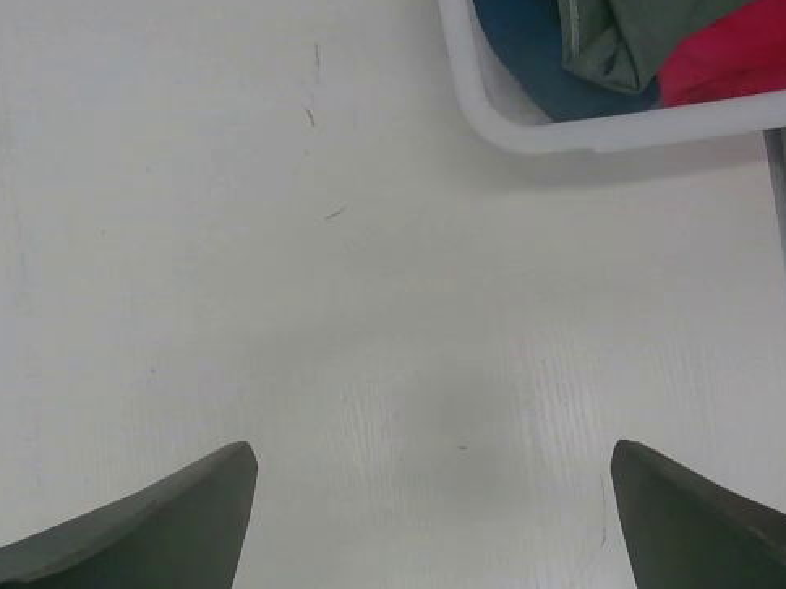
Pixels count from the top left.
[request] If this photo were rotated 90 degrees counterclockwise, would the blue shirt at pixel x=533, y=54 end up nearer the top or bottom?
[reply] Top
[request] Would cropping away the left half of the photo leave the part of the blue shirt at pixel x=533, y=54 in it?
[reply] Yes
